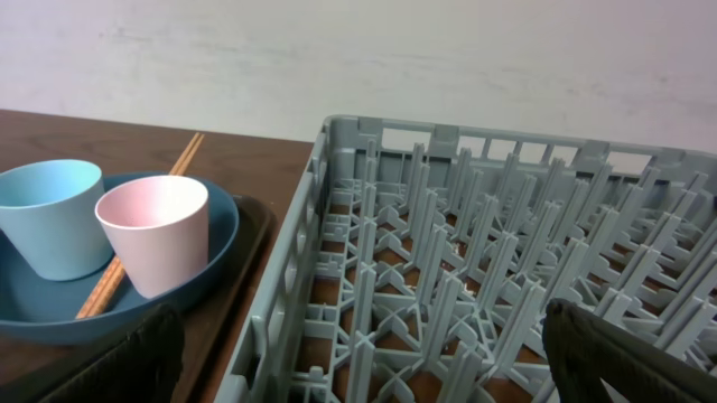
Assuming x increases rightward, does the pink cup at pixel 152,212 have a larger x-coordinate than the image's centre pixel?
no
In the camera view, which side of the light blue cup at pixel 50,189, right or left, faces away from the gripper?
left
